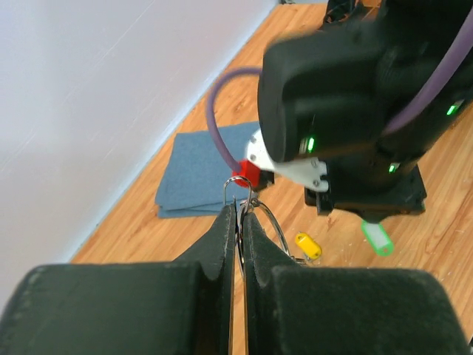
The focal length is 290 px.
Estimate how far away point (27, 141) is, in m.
0.60
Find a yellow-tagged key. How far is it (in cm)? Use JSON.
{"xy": [304, 242], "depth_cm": 44.6}
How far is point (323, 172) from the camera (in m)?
0.25
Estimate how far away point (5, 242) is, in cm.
64.0
